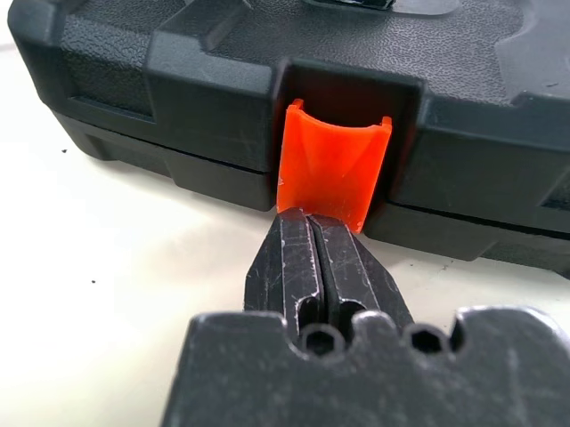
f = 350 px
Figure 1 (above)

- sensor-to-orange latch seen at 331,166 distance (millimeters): 90
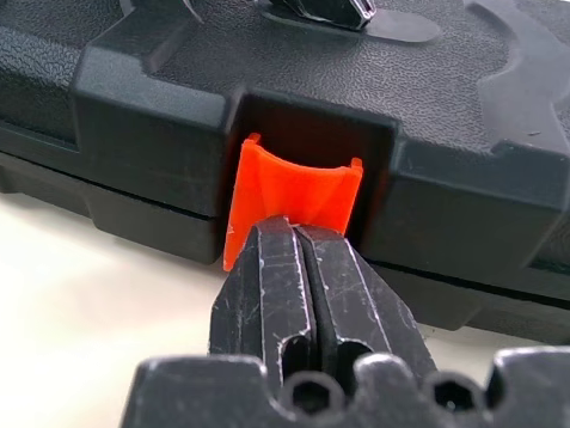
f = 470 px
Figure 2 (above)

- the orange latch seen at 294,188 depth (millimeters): 99
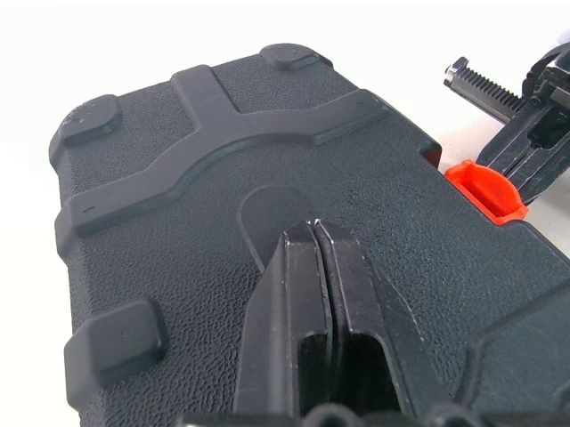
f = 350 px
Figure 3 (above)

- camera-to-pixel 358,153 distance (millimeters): 135
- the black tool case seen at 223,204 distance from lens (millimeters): 122
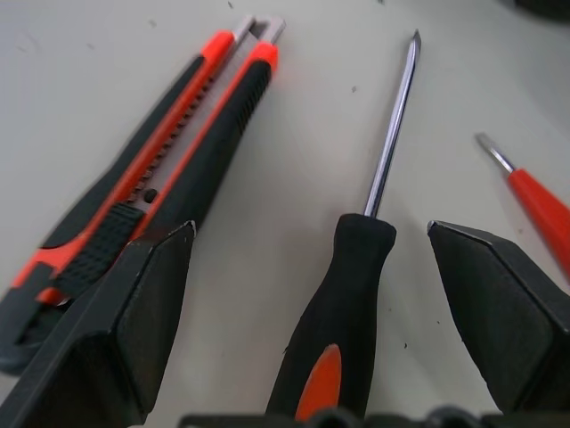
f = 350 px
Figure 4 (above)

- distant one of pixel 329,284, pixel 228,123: pixel 228,123
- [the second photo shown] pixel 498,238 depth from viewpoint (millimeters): 104
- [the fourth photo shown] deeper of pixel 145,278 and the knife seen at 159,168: knife seen at 159,168
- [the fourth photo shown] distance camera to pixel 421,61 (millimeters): 145
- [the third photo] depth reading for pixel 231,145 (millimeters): 137
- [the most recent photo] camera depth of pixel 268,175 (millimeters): 126
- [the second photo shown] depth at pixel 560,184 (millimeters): 98
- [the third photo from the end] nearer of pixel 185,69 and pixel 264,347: pixel 264,347
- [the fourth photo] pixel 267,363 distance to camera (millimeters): 100
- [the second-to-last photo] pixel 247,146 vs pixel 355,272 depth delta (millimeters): 67
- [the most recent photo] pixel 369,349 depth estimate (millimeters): 94
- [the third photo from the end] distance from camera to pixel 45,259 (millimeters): 139
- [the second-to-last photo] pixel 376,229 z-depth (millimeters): 114
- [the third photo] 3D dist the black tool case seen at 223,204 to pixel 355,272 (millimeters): 63
